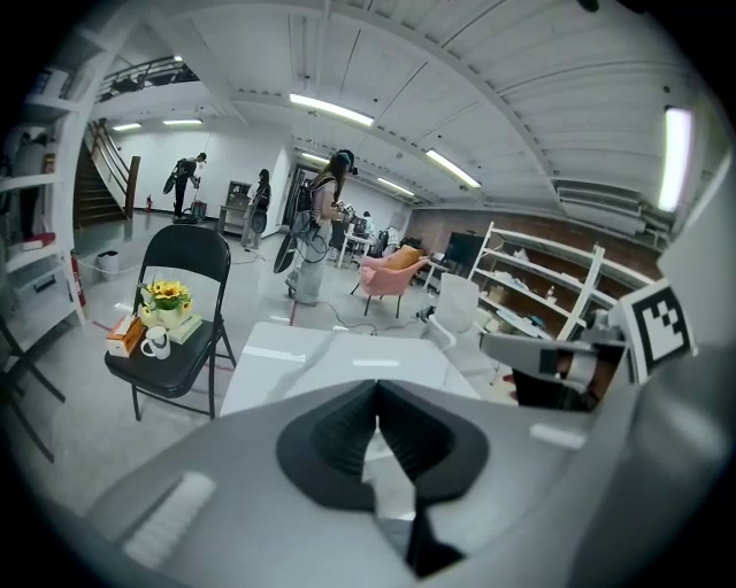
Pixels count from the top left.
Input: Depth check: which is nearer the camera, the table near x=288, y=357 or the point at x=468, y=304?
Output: The table near x=288, y=357
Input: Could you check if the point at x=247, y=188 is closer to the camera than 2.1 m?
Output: No
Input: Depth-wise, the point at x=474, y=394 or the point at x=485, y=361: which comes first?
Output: The point at x=474, y=394
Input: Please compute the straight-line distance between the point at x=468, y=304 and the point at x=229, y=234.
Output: 4.84 m
